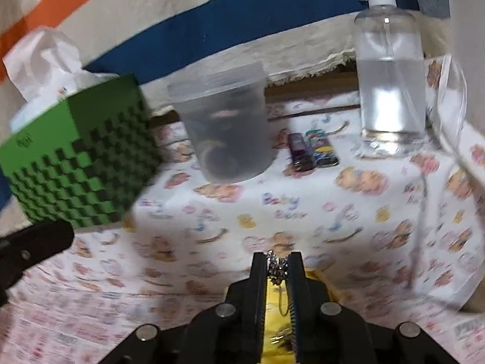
Suppose the robot wants the green checkered tissue box seen at <83, 161> dead centre in its view. Should it rotate the camera left or right? -> Left
Suppose a fan blew on the green checkered tissue box seen at <83, 161> from the side that faces away from the centre of the picture. Which way would it get pushed, left or right? -> Right
